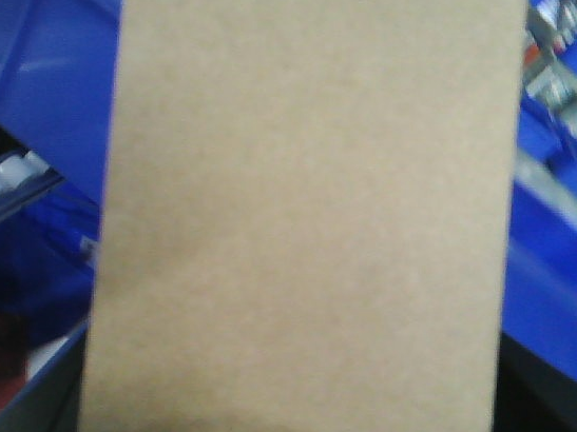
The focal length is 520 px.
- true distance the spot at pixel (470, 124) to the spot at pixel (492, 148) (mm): 5
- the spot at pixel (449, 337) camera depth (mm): 80
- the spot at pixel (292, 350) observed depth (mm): 80
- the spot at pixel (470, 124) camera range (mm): 79
